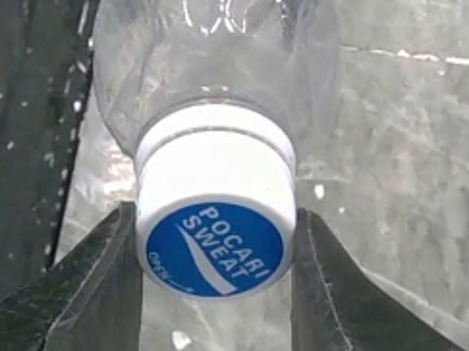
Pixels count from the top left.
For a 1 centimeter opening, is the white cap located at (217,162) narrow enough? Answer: nope
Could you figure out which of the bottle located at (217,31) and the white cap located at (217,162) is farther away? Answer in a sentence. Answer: The bottle is farther.
